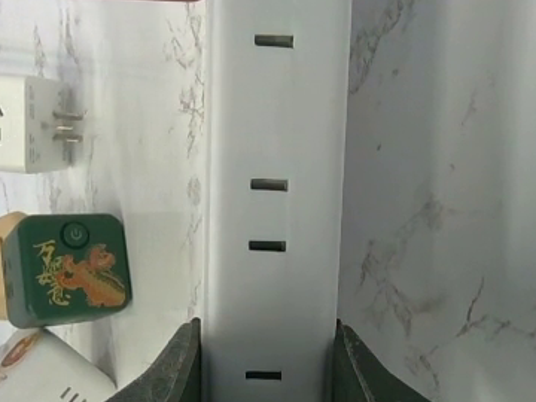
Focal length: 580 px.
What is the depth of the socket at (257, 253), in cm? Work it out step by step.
True span ≈ 2.8 cm
Edge pixels: (206, 253), (338, 255)
Span in pixels = √((338 − 206)² + (255 − 253)²) = 132 px
Depth = focal length × true span / span in pixels = 580 × 2.8 / 132 = 12.3 cm
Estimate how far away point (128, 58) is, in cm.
31.5
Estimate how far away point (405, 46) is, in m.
0.158
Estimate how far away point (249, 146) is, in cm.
12.1
